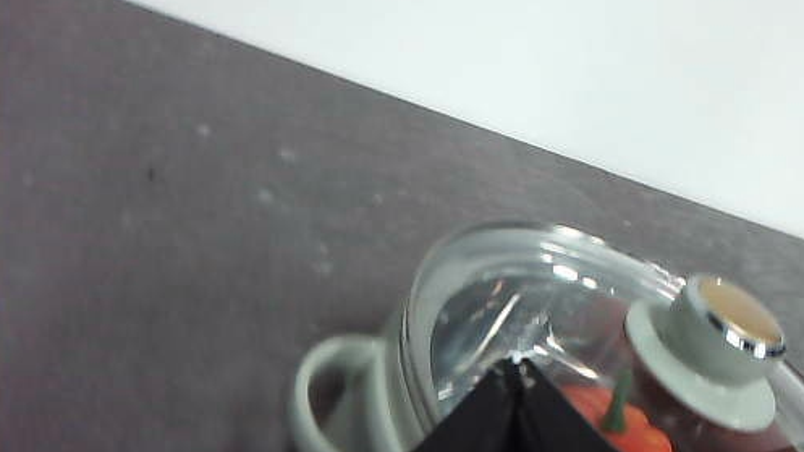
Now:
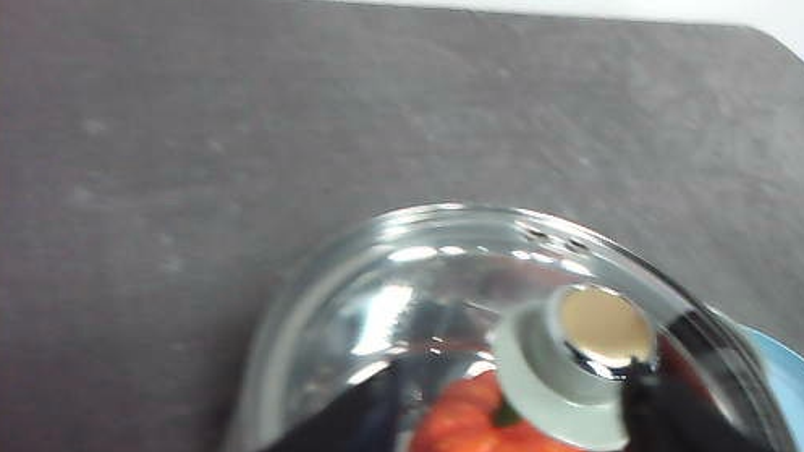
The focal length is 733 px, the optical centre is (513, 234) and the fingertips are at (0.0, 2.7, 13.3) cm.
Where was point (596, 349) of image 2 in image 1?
[734, 322]
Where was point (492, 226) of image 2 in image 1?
[625, 272]
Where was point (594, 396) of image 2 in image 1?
[724, 374]
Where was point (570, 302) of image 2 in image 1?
[712, 292]
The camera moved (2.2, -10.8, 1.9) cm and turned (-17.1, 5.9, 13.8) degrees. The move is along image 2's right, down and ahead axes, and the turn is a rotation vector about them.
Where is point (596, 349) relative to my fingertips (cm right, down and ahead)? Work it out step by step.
Same point in image 1: (734, 322)
Lens distortion: small
With the camera's turn undone = (734, 322) rotated by (17.1, -5.9, -13.8) degrees = (645, 58)
Shift in y = 58 - 349 = -291 px
Pixels from centre = 58 - 234 = -176 px
Depth = (focal length * move down - pixels from centre * move ahead) / shift = (733 * (-10.8) - (-176) * 1.9) / (-291) = (-7916.4 - (-334.4)) / (-291) = -7582 / (-291) = 26.1 cm
Right of the camera = (x - centre x) * depth / focal length = (596 - 513) * 26.1 / 733 = 3.0 cm
Down from the camera = (y - centre y) * depth / focal length = (349 - 234) * 26.1 / 733 = 4.1 cm
Offset = (right, down, depth) - fingertips = (3.0, 4.1, 26.1) - (0.0, 2.7, 13.3) = (3.0, 1.4, 12.8) cm
Between the fingers? no
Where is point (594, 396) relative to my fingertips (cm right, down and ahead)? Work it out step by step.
Same point in image 1: (724, 374)
Lens distortion: small
With the camera's turn undone = (724, 374) rotated by (17.1, -5.9, -13.8) degrees = (644, 110)
Shift in y = 110 - 396 = -286 px
Pixels from centre = 110 - 234 = -124 px
Depth = (focal length * move down - pixels from centre * move ahead) / shift = (733 * (-10.8) - (-124) * 1.9) / (-286) = (-7916.4 - (-235.6)) / (-286) = -7680.8 / (-286) = 26.9 cm
Right of the camera = (x - centre x) * depth / focal length = (594 - 513) * 26.9 / 733 = 3.0 cm
Down from the camera = (y - centre y) * depth / focal length = (396 - 234) * 26.9 / 733 = 5.9 cm
Offset = (right, down, depth) - fingertips = (3.0, 5.9, 26.9) - (0.0, 2.7, 13.3) = (3.0, 3.2, 13.6) cm
Between the fingers? no
